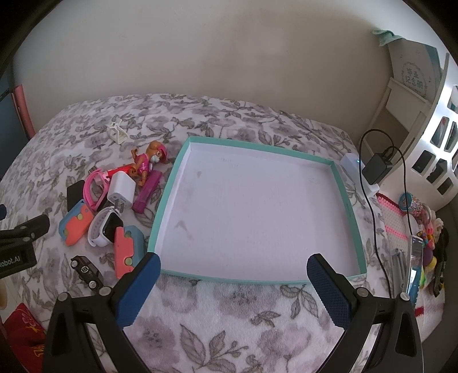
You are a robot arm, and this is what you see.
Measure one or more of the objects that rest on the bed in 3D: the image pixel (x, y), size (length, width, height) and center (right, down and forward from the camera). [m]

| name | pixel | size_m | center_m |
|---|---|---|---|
| white smartwatch | [101, 232] | [0.057, 0.056, 0.030] | [-0.175, 0.052, 0.193] |
| white charger | [122, 188] | [0.043, 0.034, 0.039] | [-0.157, 0.004, 0.229] |

